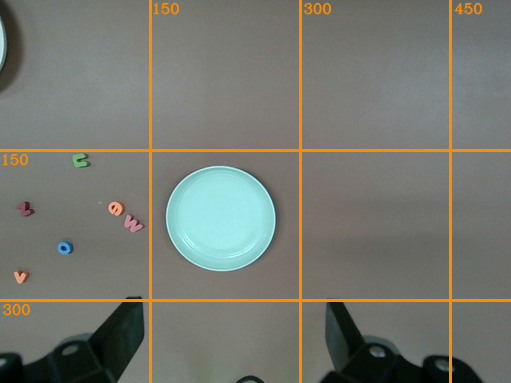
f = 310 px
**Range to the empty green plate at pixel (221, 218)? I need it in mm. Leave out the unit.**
584

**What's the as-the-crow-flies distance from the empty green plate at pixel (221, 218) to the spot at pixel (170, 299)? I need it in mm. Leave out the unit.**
202

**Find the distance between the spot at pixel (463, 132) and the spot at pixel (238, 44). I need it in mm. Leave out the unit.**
426

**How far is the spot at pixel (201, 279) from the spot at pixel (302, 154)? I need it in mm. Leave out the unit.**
313

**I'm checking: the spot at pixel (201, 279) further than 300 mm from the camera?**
Yes.

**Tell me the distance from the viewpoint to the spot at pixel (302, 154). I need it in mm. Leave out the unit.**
562

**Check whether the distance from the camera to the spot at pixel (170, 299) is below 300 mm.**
No.

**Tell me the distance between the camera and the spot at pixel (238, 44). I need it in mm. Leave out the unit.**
528

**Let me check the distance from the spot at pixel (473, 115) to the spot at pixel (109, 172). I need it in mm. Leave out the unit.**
662

